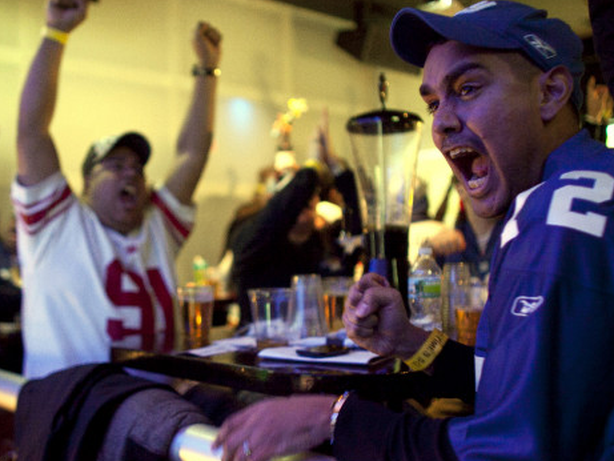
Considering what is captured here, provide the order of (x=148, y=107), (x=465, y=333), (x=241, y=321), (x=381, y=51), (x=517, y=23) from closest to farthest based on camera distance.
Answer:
(x=517, y=23) < (x=465, y=333) < (x=241, y=321) < (x=381, y=51) < (x=148, y=107)

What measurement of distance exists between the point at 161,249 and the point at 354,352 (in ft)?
3.99

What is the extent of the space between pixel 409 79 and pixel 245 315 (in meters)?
1.16

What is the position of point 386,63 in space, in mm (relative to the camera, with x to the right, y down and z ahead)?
(555, -1159, 4183)

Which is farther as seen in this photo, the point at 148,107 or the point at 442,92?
the point at 148,107

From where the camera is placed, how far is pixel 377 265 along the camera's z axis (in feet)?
4.83

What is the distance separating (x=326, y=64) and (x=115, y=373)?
536 cm

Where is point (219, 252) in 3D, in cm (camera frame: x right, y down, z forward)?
(-82, 21, 580)

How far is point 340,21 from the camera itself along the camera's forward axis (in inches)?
213

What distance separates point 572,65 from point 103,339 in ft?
5.37

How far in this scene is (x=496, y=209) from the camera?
37.8 inches

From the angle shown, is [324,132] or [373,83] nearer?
[324,132]

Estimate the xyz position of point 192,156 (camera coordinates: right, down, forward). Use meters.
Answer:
(-0.47, -0.30, 2.54)

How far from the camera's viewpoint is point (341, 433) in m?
0.83

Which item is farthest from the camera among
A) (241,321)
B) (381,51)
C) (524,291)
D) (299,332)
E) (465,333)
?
(381,51)

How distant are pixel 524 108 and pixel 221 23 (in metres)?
5.27

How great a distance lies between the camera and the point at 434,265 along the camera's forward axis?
1521 mm

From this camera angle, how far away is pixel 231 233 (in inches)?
157

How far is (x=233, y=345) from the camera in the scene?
5.32ft

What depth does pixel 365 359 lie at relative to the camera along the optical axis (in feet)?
4.09

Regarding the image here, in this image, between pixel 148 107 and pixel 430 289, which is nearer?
pixel 430 289

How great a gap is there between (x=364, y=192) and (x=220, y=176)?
4.38 metres

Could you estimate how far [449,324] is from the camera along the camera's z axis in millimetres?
1456
